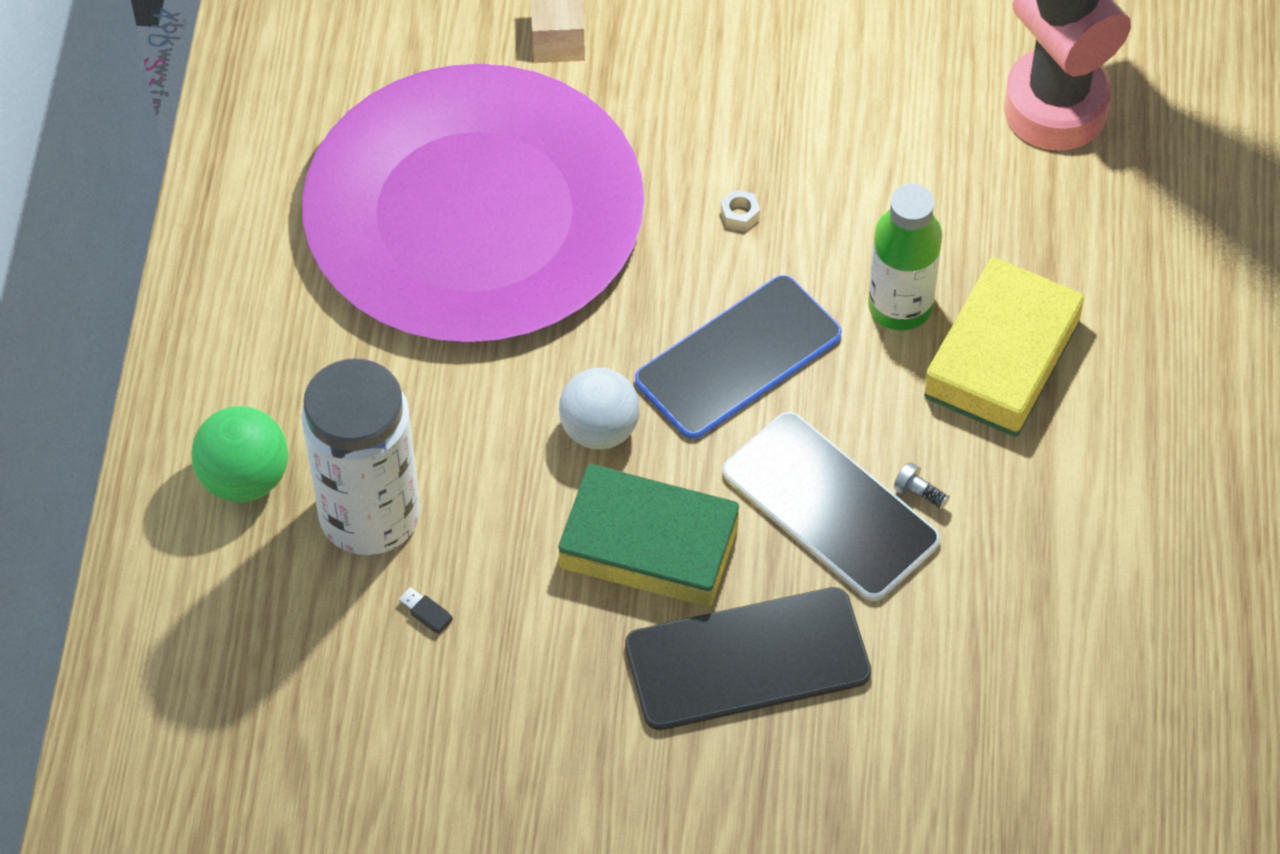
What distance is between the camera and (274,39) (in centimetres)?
244.4

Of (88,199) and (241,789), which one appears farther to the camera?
(88,199)

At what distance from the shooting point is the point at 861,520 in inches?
86.96

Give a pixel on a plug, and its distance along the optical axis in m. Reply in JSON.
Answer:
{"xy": [426, 611], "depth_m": 2.173}

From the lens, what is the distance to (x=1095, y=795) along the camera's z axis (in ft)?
6.914

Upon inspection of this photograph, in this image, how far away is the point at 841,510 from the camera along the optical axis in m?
2.213

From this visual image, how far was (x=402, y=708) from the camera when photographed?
2.143 meters

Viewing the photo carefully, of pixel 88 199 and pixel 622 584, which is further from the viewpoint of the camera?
pixel 88 199

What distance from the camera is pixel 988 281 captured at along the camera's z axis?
89.84 inches

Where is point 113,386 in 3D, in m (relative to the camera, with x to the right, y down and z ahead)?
(-0.495, -0.038, 3.009)

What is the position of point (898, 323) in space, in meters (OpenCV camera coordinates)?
(0.185, -0.074, 2.294)

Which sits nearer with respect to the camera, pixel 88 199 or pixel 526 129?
pixel 526 129

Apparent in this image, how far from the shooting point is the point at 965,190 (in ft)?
7.764

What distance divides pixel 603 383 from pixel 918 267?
236 mm

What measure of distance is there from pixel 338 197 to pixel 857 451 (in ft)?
1.411

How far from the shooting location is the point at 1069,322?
2.264 m

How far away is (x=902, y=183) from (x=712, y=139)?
0.146 m

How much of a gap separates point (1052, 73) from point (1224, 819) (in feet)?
1.877

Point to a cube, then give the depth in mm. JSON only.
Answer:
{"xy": [558, 31], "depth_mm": 2400}
